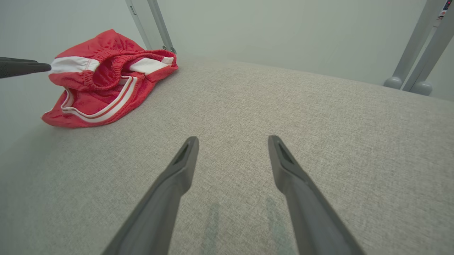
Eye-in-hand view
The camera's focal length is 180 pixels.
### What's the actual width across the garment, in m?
0.226 m

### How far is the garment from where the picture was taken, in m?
0.294 m

